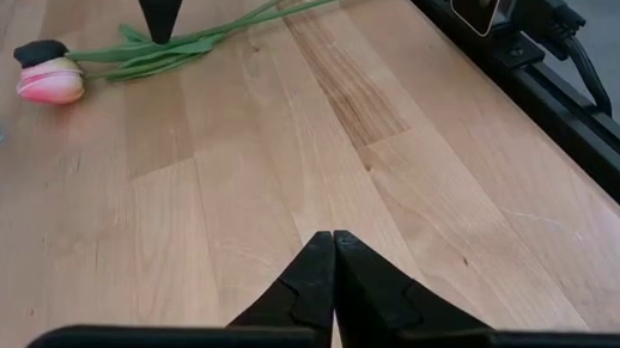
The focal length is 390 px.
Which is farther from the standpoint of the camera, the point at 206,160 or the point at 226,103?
the point at 226,103

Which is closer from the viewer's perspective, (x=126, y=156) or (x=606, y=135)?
(x=606, y=135)

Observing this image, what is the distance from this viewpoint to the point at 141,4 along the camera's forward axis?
0.885 ft

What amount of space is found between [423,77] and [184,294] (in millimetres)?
194

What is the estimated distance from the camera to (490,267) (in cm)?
17.5

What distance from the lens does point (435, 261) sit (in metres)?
0.180

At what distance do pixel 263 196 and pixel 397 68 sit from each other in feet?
0.414

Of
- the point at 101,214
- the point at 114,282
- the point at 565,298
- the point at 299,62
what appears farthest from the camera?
the point at 299,62

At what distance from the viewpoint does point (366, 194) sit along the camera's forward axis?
20.8 cm

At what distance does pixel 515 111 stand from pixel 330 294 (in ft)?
0.652

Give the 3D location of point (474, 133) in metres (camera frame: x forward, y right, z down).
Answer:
(0.221, 0.091, -0.022)

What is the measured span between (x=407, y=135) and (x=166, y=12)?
0.634ft

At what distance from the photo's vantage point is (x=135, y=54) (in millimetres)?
311

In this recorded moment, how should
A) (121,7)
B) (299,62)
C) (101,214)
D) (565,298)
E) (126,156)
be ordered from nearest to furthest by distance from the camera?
(565,298) → (101,214) → (126,156) → (299,62) → (121,7)

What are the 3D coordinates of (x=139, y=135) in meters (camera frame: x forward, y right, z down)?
(0.268, -0.122, -0.027)

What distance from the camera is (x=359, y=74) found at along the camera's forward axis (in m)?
0.266

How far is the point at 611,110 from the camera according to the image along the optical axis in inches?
8.17

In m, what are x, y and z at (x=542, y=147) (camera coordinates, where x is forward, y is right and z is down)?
(0.208, 0.120, -0.014)

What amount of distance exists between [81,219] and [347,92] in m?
0.187

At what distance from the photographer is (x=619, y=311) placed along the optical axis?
0.157 m

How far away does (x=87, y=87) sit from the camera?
31.7cm

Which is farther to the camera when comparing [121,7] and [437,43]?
[121,7]

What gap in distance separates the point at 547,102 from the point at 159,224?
22.6 cm
